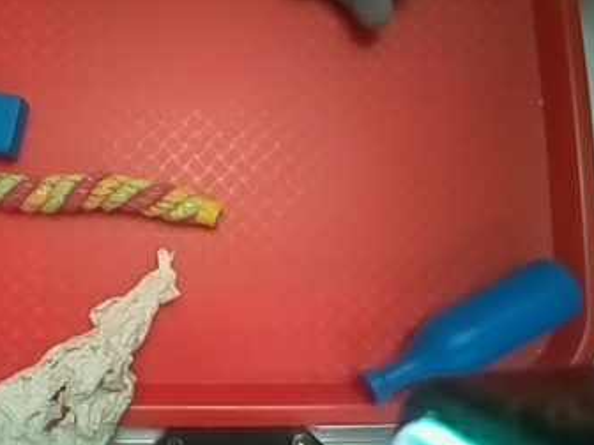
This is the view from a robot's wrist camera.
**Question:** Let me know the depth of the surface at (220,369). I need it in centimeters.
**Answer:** 29 cm

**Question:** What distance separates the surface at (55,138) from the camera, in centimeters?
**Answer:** 29 cm

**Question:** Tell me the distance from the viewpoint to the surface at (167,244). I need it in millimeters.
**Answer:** 294 mm

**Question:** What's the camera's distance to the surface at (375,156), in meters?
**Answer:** 0.32 m

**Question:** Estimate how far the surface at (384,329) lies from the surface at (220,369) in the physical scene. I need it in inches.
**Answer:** 3 in

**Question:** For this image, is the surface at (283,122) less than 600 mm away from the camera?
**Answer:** yes

